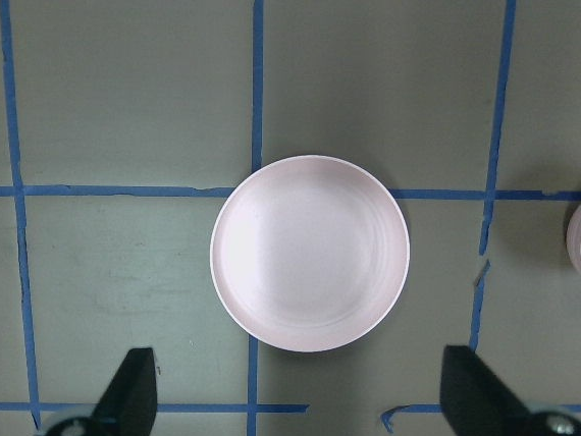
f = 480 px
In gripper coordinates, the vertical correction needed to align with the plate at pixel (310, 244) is 3 cm down.
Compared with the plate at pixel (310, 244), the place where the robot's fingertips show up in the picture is lower.
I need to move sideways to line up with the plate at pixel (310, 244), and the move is 3 cm to the right.
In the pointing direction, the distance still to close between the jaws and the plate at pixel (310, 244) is 33 cm.
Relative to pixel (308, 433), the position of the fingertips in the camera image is higher.
